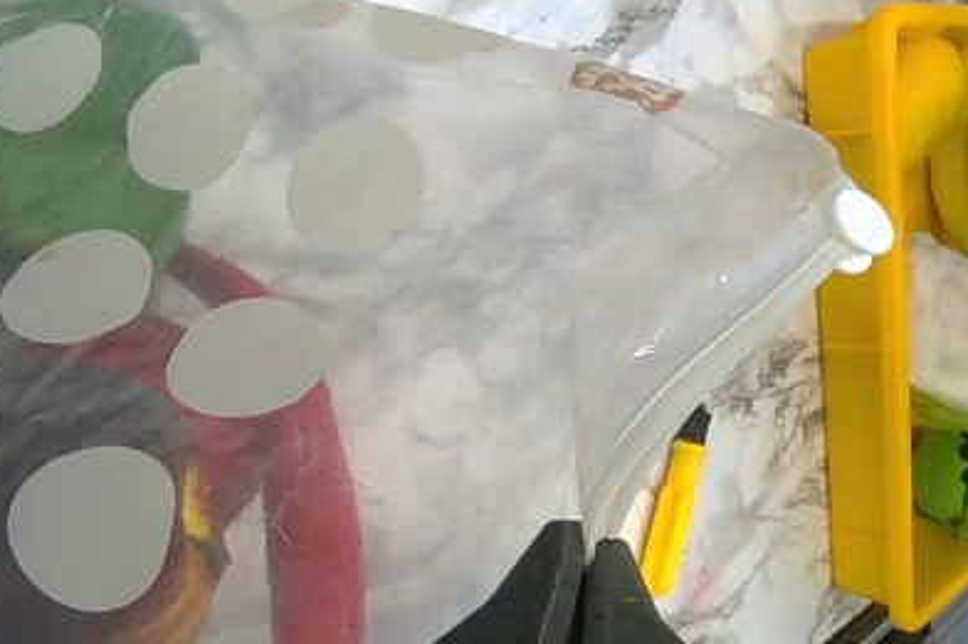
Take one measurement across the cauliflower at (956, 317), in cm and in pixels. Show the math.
Actual size ≈ 9.4 cm
Edge pixels: (954, 254), (960, 409)
Size in the image = √((960 - 954)² + (409 - 254)²) = 155 px
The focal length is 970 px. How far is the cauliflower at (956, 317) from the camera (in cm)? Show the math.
Distance from the camera = focal length · actual size / size in the image = 970 · 9.4 / 155 = 58.8 cm
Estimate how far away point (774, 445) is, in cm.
58.0
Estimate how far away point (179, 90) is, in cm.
20.7
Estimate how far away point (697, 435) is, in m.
0.505
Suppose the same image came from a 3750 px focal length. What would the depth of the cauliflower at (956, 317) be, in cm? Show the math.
Distance from the camera = focal length · actual size / size in the image = 3750 · 9.4 / 155 = 227.4 cm
